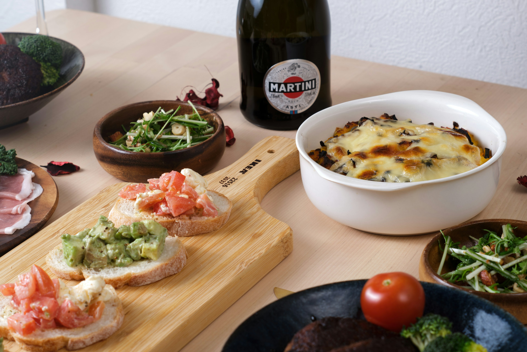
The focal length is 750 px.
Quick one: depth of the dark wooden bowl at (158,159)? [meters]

Approximately 0.675 m.

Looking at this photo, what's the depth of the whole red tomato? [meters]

The depth is 0.477 m.

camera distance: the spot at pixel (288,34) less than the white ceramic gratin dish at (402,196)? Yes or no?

No.

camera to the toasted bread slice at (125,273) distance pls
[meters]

It's 0.560 m away.

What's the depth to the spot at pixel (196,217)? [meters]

It's roughly 0.619 m from the lens.

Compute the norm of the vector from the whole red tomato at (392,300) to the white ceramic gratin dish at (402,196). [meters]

Just about 0.110 m.

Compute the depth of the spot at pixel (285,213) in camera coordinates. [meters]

The spot at pixel (285,213) sits about 0.671 m away.

